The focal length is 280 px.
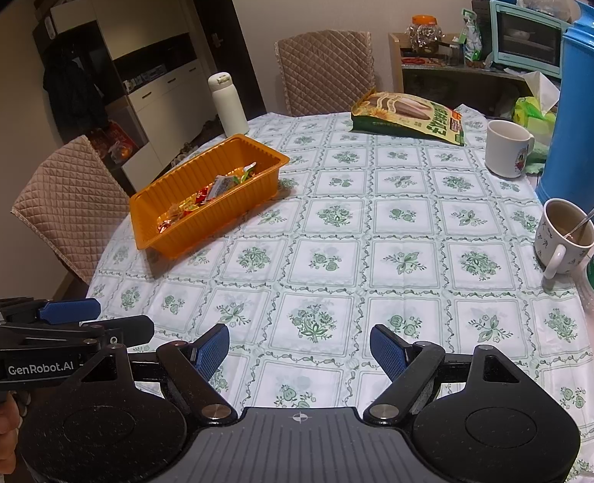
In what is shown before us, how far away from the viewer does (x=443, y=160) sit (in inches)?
18.50

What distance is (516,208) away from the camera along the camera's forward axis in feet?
1.136

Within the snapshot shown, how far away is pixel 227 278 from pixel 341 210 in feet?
0.637

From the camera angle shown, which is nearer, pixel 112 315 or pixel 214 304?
pixel 214 304

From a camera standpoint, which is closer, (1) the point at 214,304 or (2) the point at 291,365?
(2) the point at 291,365

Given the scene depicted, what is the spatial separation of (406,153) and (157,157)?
92.95 inches

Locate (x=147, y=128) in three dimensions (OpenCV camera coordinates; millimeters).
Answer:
(-1293, -1000, 2120)

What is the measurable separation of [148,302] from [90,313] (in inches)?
7.93

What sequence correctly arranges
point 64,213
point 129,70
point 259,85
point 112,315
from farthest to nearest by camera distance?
point 129,70 → point 259,85 → point 64,213 → point 112,315

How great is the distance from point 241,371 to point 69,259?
933 millimetres

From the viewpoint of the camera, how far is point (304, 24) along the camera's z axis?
113.4 centimetres

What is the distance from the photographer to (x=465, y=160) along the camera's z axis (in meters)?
0.459

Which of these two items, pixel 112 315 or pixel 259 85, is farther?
pixel 259 85

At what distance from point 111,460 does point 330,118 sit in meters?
0.761

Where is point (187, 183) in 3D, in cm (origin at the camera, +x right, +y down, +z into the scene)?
(-22.5, -12.1, 55.4)

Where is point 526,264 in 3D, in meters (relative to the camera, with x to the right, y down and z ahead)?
(0.292, 0.024, 0.278)

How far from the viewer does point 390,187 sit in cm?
44.1

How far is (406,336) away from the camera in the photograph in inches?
10.51

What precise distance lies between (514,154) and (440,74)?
1112mm

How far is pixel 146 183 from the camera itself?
2181 mm

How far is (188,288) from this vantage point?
0.384 m

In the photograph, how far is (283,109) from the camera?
1.543 m

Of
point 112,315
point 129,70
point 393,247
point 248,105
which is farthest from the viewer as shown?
point 248,105
